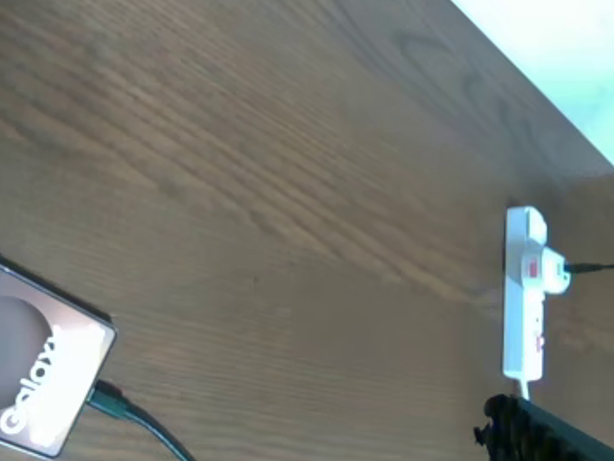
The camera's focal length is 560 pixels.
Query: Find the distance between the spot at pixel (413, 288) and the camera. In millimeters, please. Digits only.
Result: 563
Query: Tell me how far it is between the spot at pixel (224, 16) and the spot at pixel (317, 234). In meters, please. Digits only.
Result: 0.185
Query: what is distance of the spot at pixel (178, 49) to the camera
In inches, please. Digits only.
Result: 14.8
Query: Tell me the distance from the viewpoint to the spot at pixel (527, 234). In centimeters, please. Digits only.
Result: 70.6
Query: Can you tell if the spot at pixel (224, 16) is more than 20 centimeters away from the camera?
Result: yes
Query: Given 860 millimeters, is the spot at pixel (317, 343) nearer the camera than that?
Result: yes
